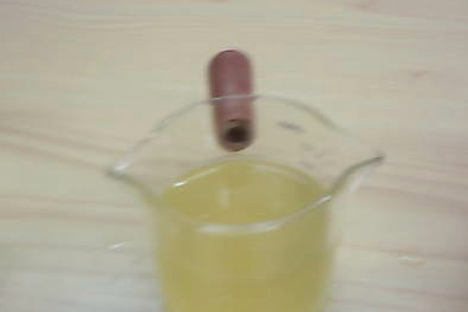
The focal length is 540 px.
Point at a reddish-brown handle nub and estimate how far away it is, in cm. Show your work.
Position in the image: (231, 84)
Opposite edges: (214, 102), (251, 98)
Size in the image = √((251 - 214)² + (102 - 98)²) = 37 px
Real size ≈ 1.4 cm
Depth = focal length × real size / size in the image = 540 × 1.4 / 37 = 20.4 cm
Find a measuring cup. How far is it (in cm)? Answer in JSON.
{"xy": [254, 297], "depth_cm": 15.4}
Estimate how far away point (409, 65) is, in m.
0.28
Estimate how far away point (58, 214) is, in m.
0.22
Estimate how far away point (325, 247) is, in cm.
18.6
